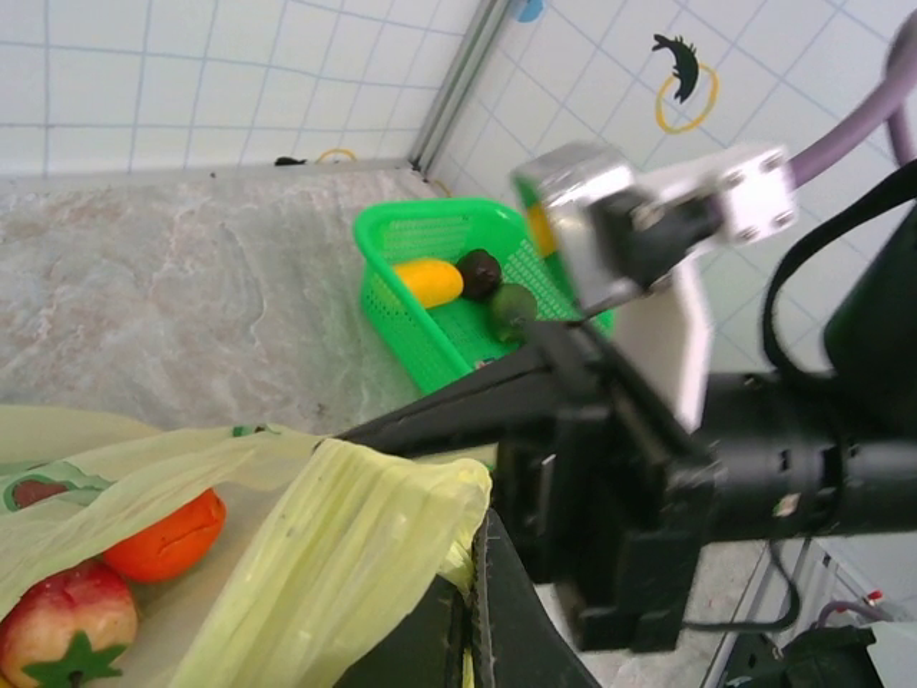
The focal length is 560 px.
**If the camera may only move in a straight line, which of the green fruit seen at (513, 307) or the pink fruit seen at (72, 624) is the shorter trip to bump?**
the pink fruit

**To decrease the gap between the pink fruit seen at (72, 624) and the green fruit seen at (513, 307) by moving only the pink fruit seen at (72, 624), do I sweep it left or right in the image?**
right

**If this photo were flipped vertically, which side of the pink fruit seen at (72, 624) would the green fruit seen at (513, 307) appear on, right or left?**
right

